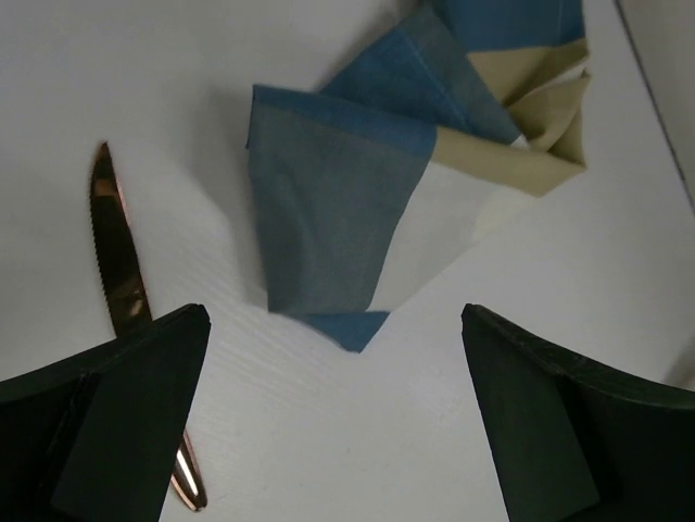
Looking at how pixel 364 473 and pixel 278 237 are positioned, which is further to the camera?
pixel 364 473

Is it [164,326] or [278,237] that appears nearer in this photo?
[164,326]

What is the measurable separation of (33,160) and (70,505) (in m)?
0.168

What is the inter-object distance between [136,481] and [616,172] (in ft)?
1.469

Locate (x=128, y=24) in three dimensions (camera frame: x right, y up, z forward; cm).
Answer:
(-10.2, 11.2, 19.3)

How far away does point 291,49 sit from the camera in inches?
9.09

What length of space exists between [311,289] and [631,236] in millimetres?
373

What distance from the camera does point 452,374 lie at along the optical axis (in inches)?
13.56

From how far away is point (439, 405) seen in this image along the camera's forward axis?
345 millimetres

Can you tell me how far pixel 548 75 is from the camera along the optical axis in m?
0.283

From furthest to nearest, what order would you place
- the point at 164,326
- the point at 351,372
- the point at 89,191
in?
the point at 351,372, the point at 89,191, the point at 164,326

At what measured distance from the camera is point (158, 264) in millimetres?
222

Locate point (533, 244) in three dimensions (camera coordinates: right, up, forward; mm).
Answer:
(156, 20, 360)

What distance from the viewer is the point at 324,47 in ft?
0.784

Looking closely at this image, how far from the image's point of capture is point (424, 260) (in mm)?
267

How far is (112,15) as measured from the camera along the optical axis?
190mm

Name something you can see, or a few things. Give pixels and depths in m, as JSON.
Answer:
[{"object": "knife", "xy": [122, 272], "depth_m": 0.214}]

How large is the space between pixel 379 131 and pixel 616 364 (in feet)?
1.401
